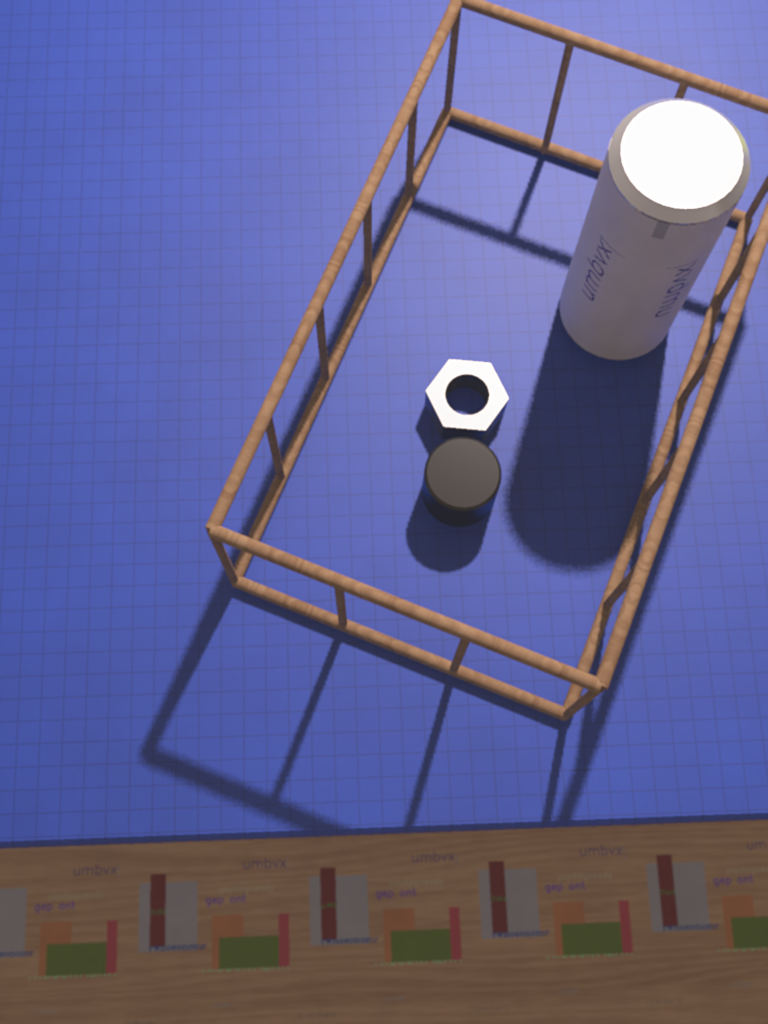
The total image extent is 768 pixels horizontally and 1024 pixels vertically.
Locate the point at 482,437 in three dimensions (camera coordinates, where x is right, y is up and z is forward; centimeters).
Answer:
(4.4, 3.4, 56.4)

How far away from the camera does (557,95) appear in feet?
1.862

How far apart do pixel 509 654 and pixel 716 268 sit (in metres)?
0.248

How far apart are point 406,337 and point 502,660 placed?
158 millimetres

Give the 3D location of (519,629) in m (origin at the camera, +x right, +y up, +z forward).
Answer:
(0.059, -0.051, 0.547)

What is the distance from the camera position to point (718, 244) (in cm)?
60.1

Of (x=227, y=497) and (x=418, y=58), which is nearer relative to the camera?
(x=227, y=497)

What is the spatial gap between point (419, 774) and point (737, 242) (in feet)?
0.955

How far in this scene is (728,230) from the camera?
603 mm

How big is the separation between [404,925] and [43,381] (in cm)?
99.8

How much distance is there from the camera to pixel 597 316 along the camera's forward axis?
1.791 feet

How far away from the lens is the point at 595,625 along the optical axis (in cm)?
54.2

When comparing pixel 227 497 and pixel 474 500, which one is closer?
pixel 227 497

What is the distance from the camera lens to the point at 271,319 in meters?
0.587

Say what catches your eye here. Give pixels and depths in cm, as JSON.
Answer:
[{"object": "cylinder", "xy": [461, 481], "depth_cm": 53.6}, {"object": "can", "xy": [651, 225], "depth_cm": 46.4}]

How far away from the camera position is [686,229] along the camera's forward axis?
0.462 meters

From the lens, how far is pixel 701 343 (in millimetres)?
579
